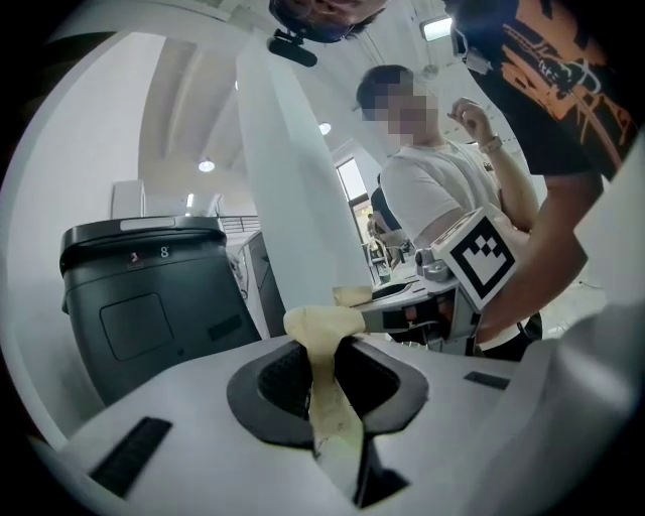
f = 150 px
how much further is pixel [217, 227] than pixel [334, 380] from the cam
Give it in inches. Leave out the unit.
12.5
30 inches: is pixel [221, 288] farther than that from the camera?
no
Length of the straight line joining pixel [217, 227] and pixel [284, 278]? Give it in inches. Leave out the unit.
10.5
Now find how far pixel [308, 354] is from pixel [270, 219]. Give it in inches. Leave out the unit.
17.8
Which one is deeper in the image, pixel [308, 354] or pixel [284, 278]?
pixel [284, 278]
Work out how far pixel [270, 219] is from the camera's viewpoint. Give it in inches. Leave out the unit.
18.4
Say the depth of pixel [401, 358]. Give it in inches. Leave out the unit.
2.4
